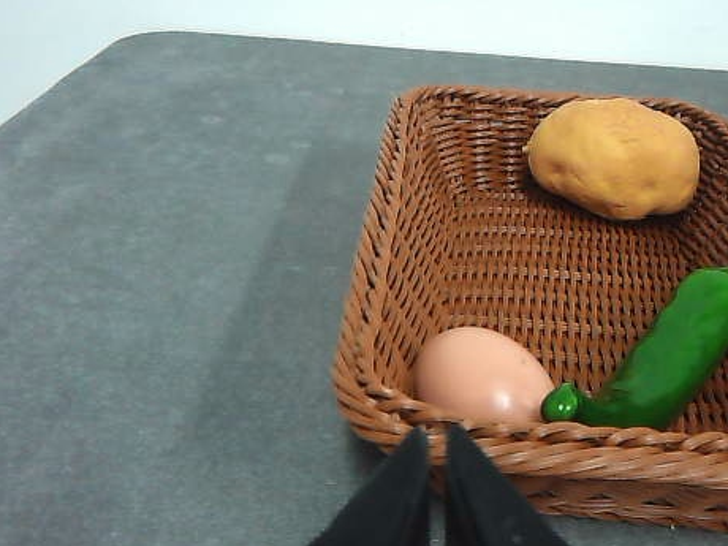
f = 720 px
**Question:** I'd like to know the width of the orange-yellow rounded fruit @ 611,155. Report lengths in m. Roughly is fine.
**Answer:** approximately 0.06 meters

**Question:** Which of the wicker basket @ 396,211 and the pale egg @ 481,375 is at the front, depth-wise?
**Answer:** the pale egg

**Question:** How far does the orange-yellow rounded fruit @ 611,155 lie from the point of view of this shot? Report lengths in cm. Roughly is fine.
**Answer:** approximately 37 centimeters

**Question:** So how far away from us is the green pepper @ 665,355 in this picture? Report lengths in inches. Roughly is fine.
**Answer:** approximately 11 inches

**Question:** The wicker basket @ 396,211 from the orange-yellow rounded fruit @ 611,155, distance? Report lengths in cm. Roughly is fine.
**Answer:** approximately 13 centimeters

